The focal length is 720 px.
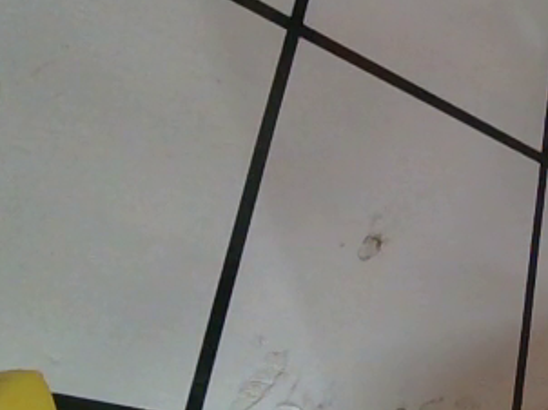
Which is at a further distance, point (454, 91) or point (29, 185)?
point (454, 91)

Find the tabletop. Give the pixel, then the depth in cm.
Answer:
(77, 71), 15.9 cm

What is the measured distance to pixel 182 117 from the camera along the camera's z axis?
0.169 metres

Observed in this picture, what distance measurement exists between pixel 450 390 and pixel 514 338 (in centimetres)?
3.0

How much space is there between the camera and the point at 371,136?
195mm

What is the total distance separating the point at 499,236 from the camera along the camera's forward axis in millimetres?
214

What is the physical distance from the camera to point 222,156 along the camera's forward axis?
0.567ft

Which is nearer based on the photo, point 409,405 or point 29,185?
point 29,185

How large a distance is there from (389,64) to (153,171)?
7.7cm

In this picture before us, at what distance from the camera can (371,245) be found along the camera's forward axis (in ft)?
0.625

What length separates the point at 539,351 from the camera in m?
0.216

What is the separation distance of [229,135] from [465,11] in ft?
0.312

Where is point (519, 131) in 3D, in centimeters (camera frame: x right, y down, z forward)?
(8.0, -2.4, 22.5)

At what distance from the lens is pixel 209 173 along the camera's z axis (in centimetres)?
17.1

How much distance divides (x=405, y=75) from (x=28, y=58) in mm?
101

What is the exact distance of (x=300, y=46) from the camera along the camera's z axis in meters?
0.187

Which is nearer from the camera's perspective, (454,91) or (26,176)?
(26,176)

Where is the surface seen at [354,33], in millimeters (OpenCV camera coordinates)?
(23, -48, 197)
